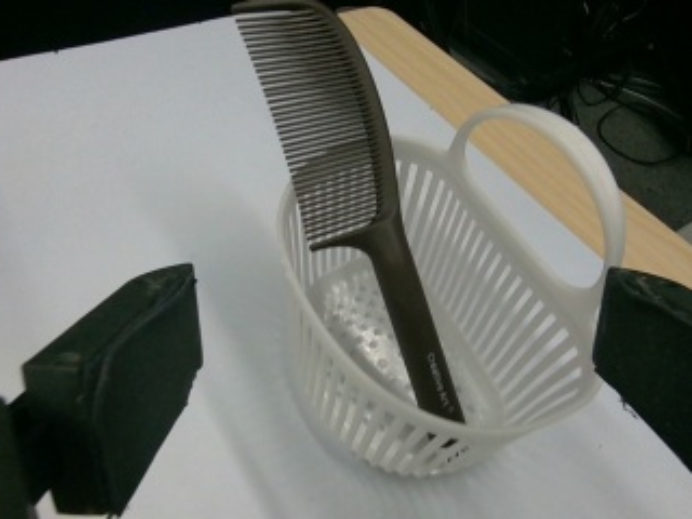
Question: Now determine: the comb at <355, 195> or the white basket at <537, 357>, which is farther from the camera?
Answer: The white basket.

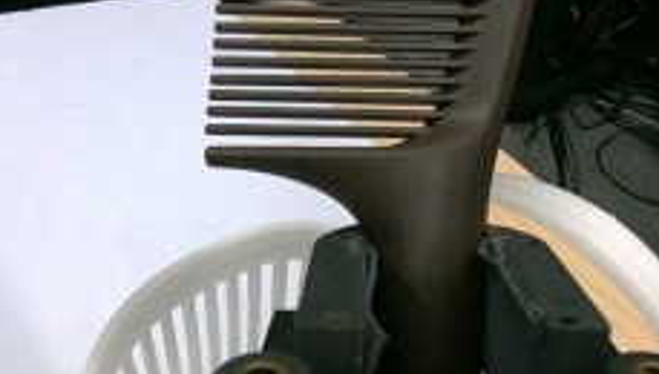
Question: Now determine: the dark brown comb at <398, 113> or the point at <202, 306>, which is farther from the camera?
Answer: The point at <202, 306>.

